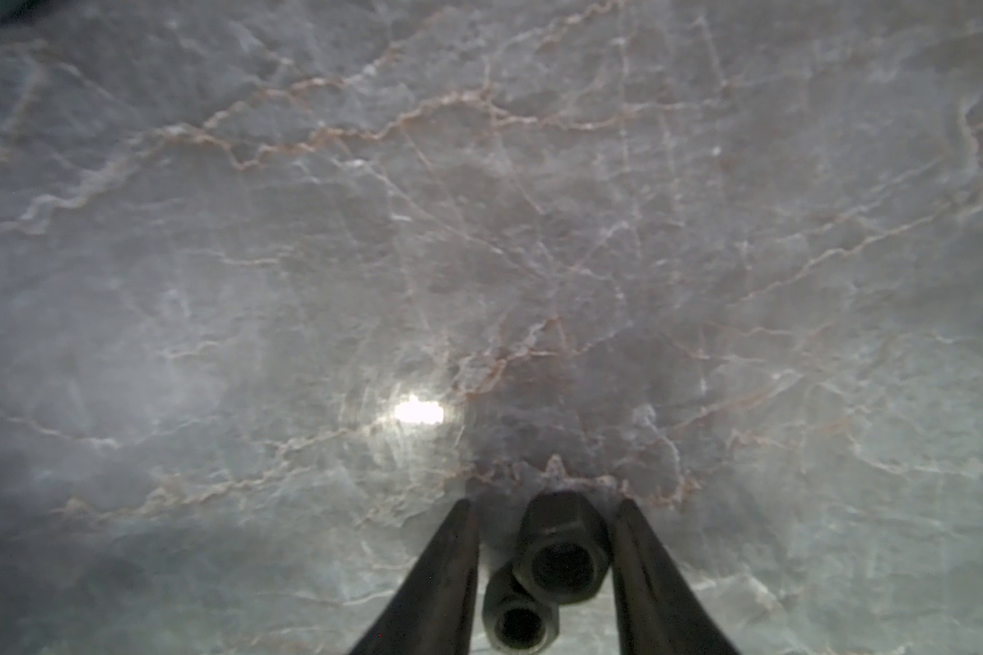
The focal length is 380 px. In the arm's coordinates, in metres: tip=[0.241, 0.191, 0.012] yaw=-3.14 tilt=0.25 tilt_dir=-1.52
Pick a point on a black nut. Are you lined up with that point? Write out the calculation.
Black nut: pixel (562, 544)
Going straight down, the gripper lands at: (540, 527)
Offset right in the picture: about 0.006 m
Offset up in the picture: about 0.001 m
Picture right, in the arm's axes = (cos(yaw), sin(yaw)) = (cos(-3.14), sin(-3.14)) = (-1.000, -0.002)
Picture up, in the arm's axes = (-sin(yaw), cos(yaw)) = (0.002, -1.000)
Move = offset right * picture right + offset up * picture up = 0.006 * (-1.000, -0.002) + 0.001 * (0.002, -1.000) = (-0.006, -0.001) m
New position = tip + move = (0.241, 0.191) + (-0.006, -0.001) = (0.235, 0.190) m
Distance to move = sqrt((-0.006)^2 + (-0.001)^2) = 0.006 m
Lined up (within 0.02 m)? 0.006 < 0.02, so yes
